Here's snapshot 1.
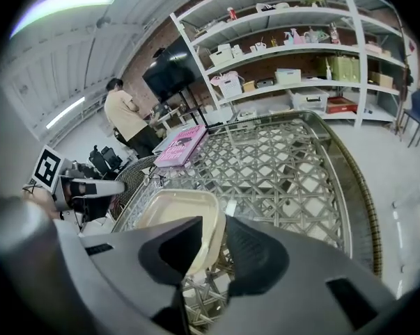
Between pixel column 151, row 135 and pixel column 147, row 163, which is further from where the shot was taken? Of pixel column 147, row 163 and pixel column 151, row 135, the one sitting further away is pixel column 151, row 135.
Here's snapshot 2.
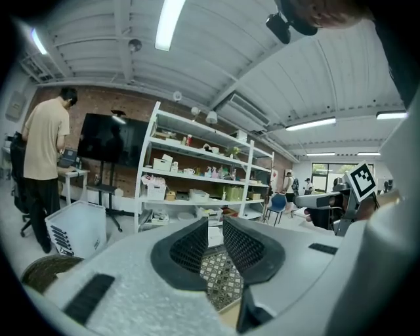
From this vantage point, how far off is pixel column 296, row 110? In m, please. The distance between the lens and pixel column 296, row 110 is 1.75 meters.
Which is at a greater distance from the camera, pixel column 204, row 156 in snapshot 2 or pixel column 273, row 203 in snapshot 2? Of pixel column 204, row 156 in snapshot 2 and pixel column 273, row 203 in snapshot 2, the one sitting further away is pixel column 273, row 203 in snapshot 2.
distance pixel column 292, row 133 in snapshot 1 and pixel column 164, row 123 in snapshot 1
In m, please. Between pixel column 292, row 133 in snapshot 1 and pixel column 164, row 123 in snapshot 1, the distance is 2.13 meters.
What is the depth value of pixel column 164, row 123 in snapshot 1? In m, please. Relative to the camera, pixel column 164, row 123 in snapshot 1 sits at a depth of 1.88 meters.
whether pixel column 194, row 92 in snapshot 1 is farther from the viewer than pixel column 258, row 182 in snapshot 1 Yes
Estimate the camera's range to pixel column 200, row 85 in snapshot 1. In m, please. The camera is separated from pixel column 200, row 85 in snapshot 1 by 1.68 meters.
